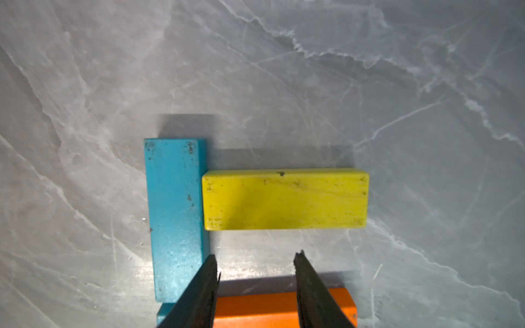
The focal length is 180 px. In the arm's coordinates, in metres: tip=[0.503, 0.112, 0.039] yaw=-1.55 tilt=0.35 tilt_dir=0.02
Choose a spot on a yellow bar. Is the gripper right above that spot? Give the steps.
Yellow bar: at (285, 200)
Going straight down, the gripper lands at: (258, 239)
Offset right in the picture ≈ 0.015 m
Offset up in the picture ≈ 0.030 m
Picture right, in the arm's axes = (cos(yaw), sin(yaw)) = (cos(-1.55), sin(-1.55)) = (0.021, -1.000)
Picture up, in the arm's axes = (-sin(yaw), cos(yaw)) = (1.000, 0.021)
Move = offset right × picture right + offset up × picture up = 0.015 × (0.021, -1.000) + 0.030 × (1.000, 0.021) = (0.030, -0.014) m
Goal = tip + move = (0.503, 0.112) + (0.030, -0.014) = (0.533, 0.098) m
Distance to move = √(0.030² + (-0.014)²) = 0.033 m
Lined up (within 0.02 m)? 0.033 ≥ 0.02, so no
